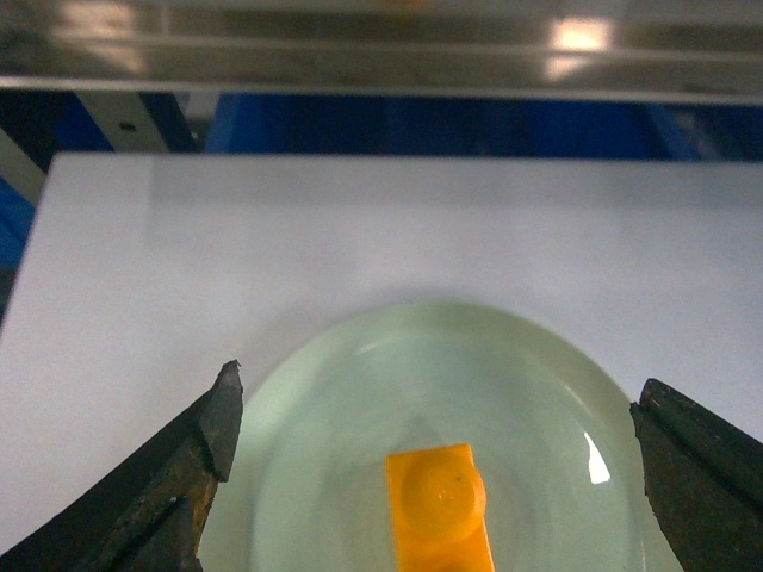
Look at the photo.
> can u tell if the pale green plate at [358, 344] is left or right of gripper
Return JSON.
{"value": "left"}
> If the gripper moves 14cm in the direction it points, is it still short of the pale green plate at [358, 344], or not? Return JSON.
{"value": false}
